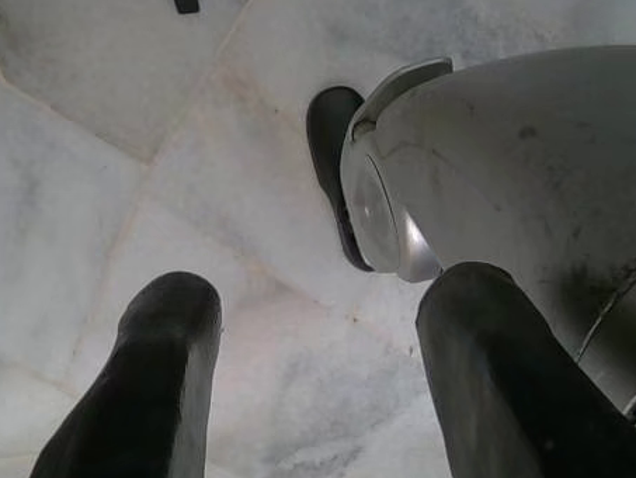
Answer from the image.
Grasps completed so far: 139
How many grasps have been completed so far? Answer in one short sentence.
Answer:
So far, 139 grasps have been completed.
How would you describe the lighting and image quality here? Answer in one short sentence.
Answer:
The lighting is rather dim and flat, and the image looks a little soft.
Which one is less deep in the scene, pixel (268, 134) or pixel (563, 145)?
Answer:
pixel (563, 145)
In this picture, how far from the camera is the marble floor near (7, 194)? Use millimetres. A rough figure will do. Digits only.
Answer:
557
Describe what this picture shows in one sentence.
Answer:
A rounded, silver-grey object with a black part sticking out of it is on a pale, marble-look surface, with two dark gripper fingers in the foreground.
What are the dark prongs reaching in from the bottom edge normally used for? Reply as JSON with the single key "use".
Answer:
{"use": "gripping and holding objects"}
